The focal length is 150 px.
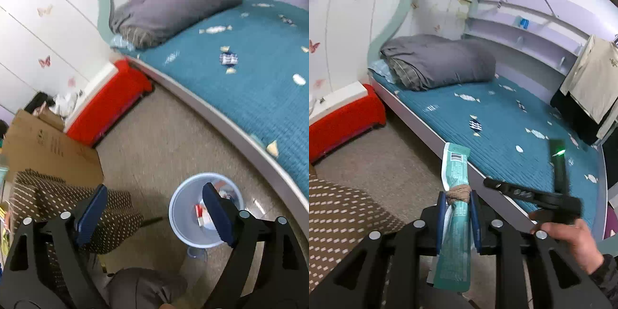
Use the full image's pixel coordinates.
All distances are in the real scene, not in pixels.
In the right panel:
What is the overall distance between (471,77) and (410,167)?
0.810 meters

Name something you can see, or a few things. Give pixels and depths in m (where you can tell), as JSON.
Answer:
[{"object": "teal wrapper", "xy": [455, 238], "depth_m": 0.091}, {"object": "bed", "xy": [502, 124], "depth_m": 0.791}, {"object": "dotted table", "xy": [324, 214]}]

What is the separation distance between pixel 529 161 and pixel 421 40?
1203 millimetres

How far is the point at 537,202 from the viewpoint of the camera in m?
0.162

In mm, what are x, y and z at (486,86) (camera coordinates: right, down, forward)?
(196, -560, 1112)

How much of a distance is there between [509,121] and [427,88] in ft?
1.780

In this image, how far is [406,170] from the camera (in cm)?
94.7

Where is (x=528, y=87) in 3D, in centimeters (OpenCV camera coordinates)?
(69.0, -70.0, 131.3)

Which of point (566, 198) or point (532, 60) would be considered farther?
point (532, 60)

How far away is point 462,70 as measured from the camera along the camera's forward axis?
924 mm

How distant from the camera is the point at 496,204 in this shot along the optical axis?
583mm

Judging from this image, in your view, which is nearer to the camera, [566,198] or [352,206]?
[352,206]

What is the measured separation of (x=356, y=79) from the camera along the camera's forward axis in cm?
90.7

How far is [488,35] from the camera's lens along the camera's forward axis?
3.910 feet

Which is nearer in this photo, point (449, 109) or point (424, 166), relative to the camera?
point (449, 109)

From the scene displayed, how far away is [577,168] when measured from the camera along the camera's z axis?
0.717m

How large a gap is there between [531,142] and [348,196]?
810mm

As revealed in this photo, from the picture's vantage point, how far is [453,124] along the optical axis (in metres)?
0.694
